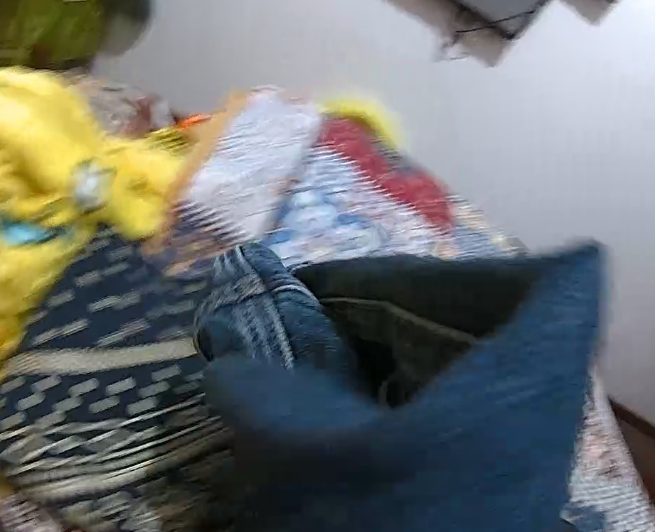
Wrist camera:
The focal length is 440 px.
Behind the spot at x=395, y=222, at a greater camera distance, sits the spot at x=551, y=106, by 600 mm.
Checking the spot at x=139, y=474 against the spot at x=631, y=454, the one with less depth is the spot at x=139, y=474.
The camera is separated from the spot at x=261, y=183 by 469 mm.
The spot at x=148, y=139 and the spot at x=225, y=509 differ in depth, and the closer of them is the spot at x=225, y=509.
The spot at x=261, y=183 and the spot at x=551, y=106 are 1099 mm apart.
